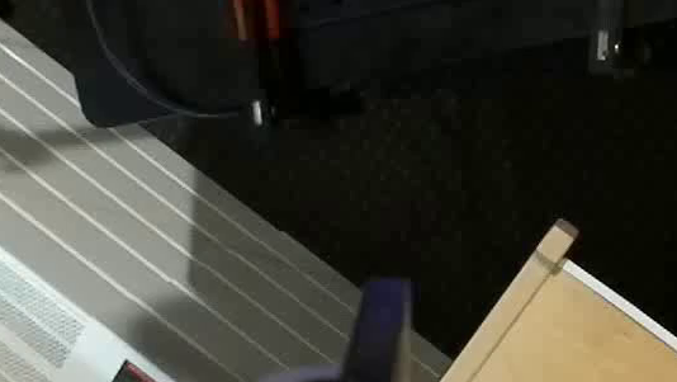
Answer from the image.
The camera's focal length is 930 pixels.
the spot at (524, 138) camera range (inches)	54.9
camera depth of the spot at (368, 36) (inches)	26.3
nearer the camera, the spot at (114, 26) or the spot at (402, 90)	spot at (114, 26)
depth at the spot at (112, 344) (inches)	37.0
estimated depth of the spot at (649, 334) (inches)	26.4
the spot at (342, 198) distance from lens (inches)	59.7
